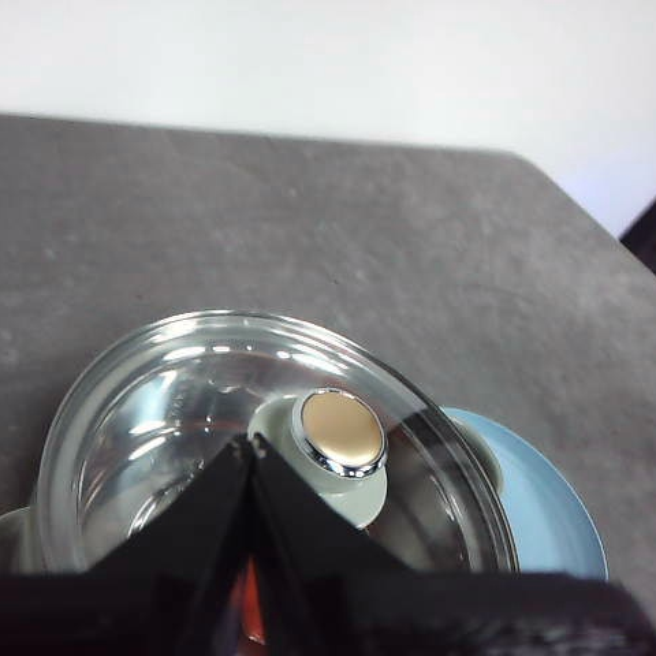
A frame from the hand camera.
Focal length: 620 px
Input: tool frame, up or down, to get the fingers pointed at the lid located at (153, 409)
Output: down
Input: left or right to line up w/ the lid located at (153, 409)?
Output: left
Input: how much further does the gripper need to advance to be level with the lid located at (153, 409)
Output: 19.7 centimetres
